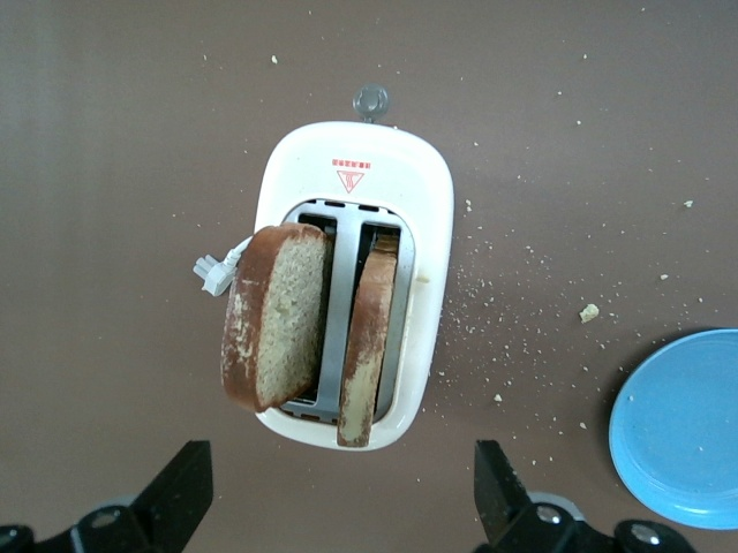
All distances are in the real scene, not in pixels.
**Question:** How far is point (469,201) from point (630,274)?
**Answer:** I'd say 6.6 inches.

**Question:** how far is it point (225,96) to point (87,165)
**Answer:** It comes to 6.7 inches.

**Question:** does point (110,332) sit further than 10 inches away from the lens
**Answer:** yes

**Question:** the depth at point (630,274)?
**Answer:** Point (630,274) sits about 16.6 inches away.

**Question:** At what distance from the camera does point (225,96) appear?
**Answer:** It's roughly 17.4 inches from the lens.

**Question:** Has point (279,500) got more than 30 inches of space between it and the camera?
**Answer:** no

